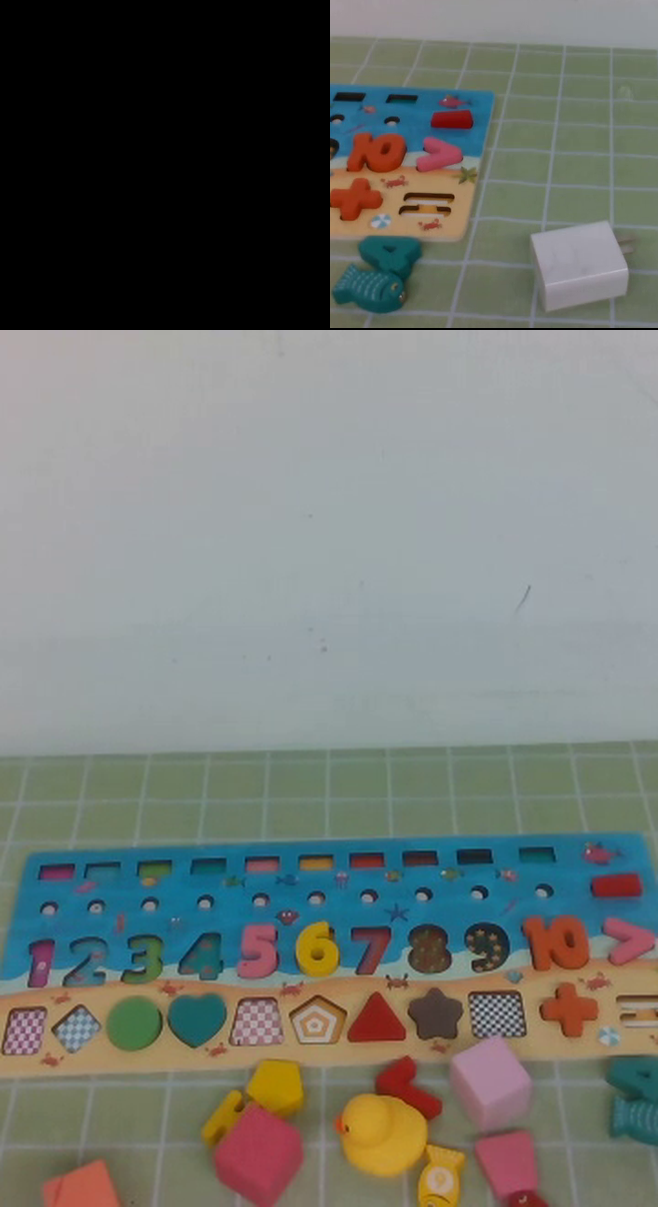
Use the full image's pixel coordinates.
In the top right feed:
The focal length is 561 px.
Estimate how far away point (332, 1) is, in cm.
55.0
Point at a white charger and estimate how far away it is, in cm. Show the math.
Pixel: (579, 265)
Endpoints: (536, 273), (624, 255)
Apparent size = √((624 − 536)² + (273 − 255)²) = 90 px
Real size ≈ 5.6 cm
Depth = focal length × real size ÷ apparent size = 561 × 5.6 ÷ 90 = 34.9 cm
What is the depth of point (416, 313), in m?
0.343
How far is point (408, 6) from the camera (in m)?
0.551
